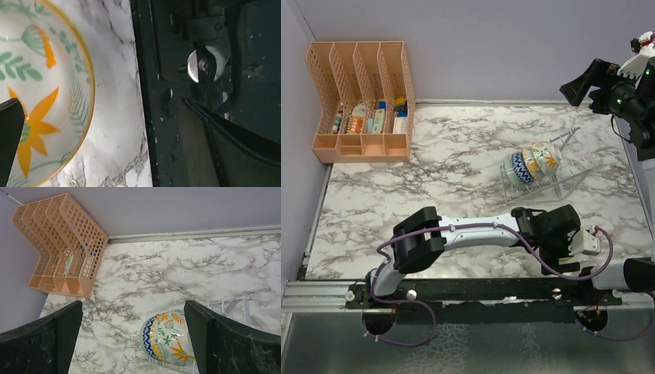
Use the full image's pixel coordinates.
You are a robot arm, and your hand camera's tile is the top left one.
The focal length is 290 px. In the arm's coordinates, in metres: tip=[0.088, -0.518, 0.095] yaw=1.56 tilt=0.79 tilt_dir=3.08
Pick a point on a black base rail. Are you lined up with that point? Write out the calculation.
Black base rail: pixel (206, 35)
Spot straight below the gripper: (98, 84)
Error right in the image ≈ 0.082 m
Error up in the image ≈ 0.038 m
Image right, in the arm's axes = (cos(yaw), sin(yaw)) = (cos(1.56), sin(1.56)) = (0.011, 1.000)
Image up, in the arm's axes = (-sin(yaw), cos(yaw)) = (-1.000, 0.011)
Move = error right · image right + error up · image up = 0.082 · (0.011, 1.000) + 0.038 · (-1.000, 0.011) = (-0.037, 0.082) m
New position = tip + move = (0.088, -0.518) + (-0.037, 0.082) = (0.051, -0.436) m
Length of the move = √((-0.037)² + 0.082²) = 0.090 m
Lined up (within 0.02 m)? 0.090 ≥ 0.02, so no
